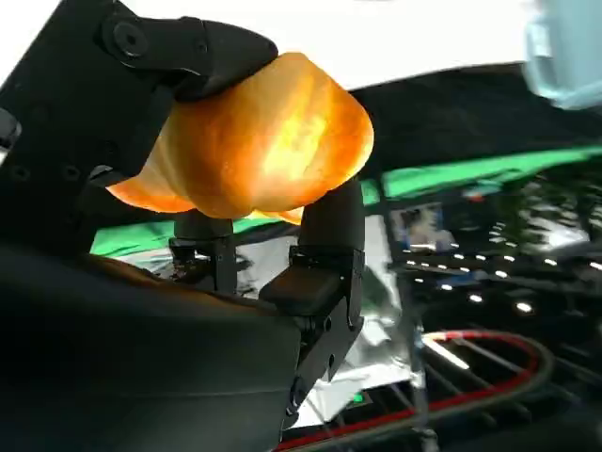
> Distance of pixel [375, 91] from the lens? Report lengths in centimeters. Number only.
73
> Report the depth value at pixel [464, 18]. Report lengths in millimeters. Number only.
322
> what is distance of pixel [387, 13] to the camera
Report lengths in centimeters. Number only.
29
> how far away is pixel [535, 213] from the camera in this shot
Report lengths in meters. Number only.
3.75
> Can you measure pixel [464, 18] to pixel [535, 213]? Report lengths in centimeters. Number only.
410
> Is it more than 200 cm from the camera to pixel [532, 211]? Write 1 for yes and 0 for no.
1
